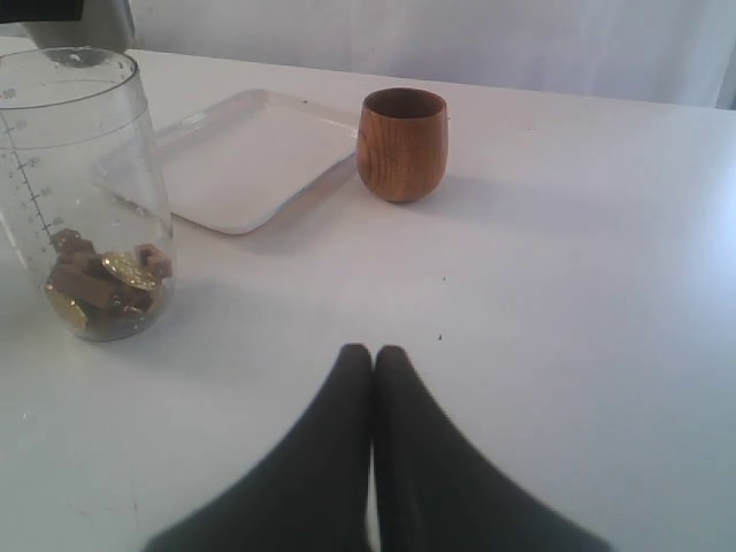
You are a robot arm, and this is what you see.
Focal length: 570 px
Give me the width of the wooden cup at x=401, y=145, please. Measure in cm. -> 7.3
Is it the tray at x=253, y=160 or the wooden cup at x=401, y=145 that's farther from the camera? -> tray
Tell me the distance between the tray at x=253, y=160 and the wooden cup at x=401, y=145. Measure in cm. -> 16.1
